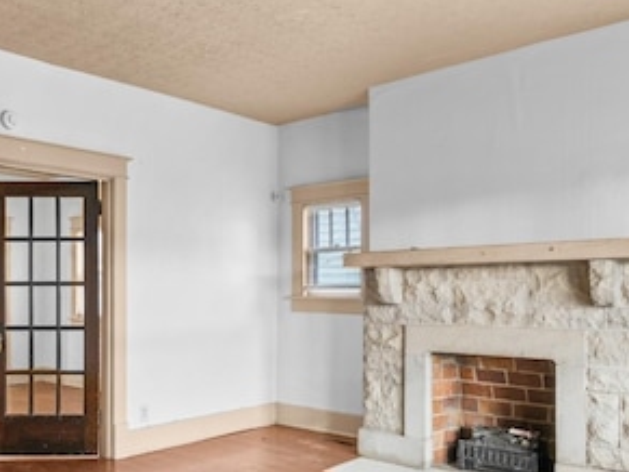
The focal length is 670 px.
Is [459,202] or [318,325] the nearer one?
[459,202]

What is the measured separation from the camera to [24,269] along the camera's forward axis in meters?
5.03

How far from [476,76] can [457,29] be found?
25.6 inches

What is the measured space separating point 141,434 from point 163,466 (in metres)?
0.48

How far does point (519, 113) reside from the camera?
5016mm

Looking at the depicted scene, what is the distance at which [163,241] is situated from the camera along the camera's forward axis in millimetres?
5620

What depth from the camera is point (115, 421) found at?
198 inches

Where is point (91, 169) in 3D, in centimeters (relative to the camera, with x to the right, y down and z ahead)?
(-170, -50, 502)

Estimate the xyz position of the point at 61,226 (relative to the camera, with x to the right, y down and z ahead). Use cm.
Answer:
(-207, -8, 528)

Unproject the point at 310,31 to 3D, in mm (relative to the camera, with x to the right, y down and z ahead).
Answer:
(-61, -1285, 4539)

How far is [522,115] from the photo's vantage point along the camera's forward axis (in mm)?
5004

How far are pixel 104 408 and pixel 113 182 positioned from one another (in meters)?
1.79

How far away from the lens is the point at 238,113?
637 centimetres

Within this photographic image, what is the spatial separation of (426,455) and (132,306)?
8.36 feet

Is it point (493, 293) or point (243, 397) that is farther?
point (243, 397)

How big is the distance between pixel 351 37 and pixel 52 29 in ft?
6.31

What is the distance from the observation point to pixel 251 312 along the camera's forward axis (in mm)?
6416

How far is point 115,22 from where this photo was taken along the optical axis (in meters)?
4.20

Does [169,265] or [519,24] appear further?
[169,265]

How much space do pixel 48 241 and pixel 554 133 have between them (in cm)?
373

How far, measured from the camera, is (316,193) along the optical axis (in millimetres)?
6487
